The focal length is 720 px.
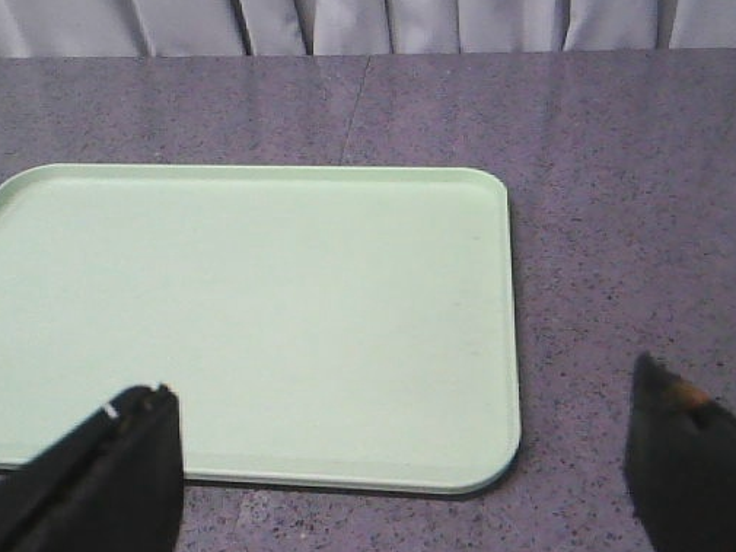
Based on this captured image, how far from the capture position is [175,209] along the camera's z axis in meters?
0.520

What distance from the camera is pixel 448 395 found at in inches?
14.84

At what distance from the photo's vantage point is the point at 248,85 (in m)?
0.697

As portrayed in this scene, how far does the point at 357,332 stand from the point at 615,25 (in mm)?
470

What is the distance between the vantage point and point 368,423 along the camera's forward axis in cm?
36.8

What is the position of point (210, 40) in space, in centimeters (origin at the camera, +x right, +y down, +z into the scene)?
(-16.6, -24.9, 75.2)

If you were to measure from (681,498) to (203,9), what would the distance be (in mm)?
732

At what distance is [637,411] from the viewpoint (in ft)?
0.362

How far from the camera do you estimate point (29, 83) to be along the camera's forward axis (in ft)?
2.394

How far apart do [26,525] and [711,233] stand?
47.0cm

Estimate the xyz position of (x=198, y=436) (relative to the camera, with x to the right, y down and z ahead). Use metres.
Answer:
(-0.085, 0.080, 0.369)

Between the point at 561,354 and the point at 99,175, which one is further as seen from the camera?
the point at 99,175

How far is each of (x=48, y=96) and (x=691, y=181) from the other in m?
0.586

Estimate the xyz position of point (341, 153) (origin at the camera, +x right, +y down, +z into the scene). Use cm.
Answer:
(-2.1, -10.0, 58.0)

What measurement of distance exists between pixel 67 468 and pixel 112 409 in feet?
0.052

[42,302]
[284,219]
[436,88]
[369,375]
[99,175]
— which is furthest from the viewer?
[436,88]

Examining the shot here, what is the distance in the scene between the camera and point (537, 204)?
505 millimetres

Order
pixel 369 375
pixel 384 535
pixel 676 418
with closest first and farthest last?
1. pixel 676 418
2. pixel 384 535
3. pixel 369 375

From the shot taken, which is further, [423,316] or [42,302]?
[42,302]

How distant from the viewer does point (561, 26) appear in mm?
709

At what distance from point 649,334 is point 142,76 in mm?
555

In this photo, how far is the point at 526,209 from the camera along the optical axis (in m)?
0.501
